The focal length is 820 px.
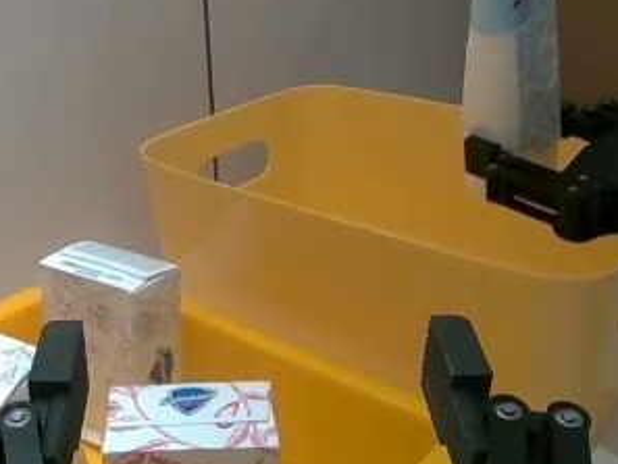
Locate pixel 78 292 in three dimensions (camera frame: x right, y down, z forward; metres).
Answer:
(-0.112, 0.029, 0.388)

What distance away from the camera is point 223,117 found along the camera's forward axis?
0.570 meters

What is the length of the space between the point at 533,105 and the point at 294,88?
10.41 inches

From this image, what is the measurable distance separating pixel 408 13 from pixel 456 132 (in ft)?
0.820

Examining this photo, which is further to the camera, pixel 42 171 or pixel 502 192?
pixel 42 171

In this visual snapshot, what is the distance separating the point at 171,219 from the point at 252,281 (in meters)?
0.067

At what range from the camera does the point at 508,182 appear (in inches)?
15.03

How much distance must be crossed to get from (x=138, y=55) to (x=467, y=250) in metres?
0.272

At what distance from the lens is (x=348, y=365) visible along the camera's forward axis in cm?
45.5

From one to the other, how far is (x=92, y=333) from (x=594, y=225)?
0.772ft

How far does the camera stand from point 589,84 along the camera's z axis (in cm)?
88.6

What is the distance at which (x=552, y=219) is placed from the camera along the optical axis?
1.220 feet

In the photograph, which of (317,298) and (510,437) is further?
(317,298)

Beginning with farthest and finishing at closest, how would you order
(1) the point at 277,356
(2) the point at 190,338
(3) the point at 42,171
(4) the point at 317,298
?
(3) the point at 42,171
(4) the point at 317,298
(2) the point at 190,338
(1) the point at 277,356

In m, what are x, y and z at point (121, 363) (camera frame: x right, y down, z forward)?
(-0.090, 0.063, 0.390)

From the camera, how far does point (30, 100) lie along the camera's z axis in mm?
478

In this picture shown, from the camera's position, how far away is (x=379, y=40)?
2.513ft

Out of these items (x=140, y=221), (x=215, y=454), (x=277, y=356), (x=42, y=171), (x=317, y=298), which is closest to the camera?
(x=215, y=454)

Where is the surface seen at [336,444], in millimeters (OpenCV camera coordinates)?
(12, 97, 382)

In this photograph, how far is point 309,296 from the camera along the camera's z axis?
1.474 feet

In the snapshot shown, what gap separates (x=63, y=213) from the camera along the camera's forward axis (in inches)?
20.62

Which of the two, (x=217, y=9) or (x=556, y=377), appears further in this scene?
(x=217, y=9)

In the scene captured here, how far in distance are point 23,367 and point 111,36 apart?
270 mm
